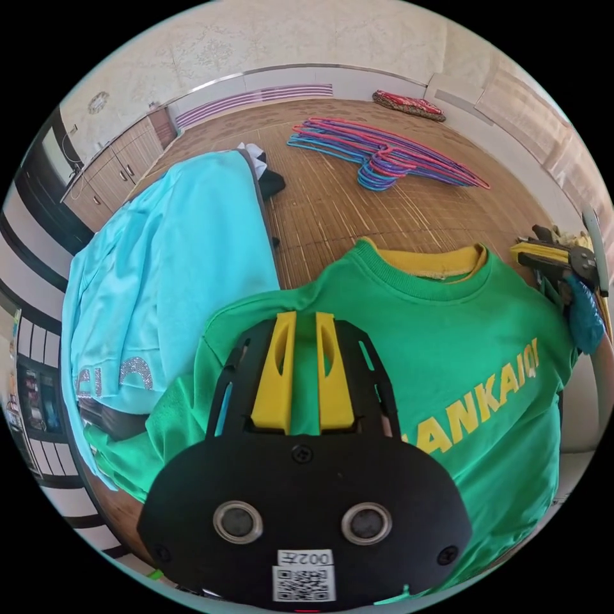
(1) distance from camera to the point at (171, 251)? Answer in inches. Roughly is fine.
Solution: 7 in
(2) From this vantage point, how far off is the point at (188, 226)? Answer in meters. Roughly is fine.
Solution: 0.19 m
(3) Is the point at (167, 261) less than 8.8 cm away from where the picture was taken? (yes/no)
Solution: no
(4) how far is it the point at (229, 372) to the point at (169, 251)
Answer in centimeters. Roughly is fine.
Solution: 20 cm
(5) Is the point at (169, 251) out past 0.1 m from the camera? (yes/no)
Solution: yes
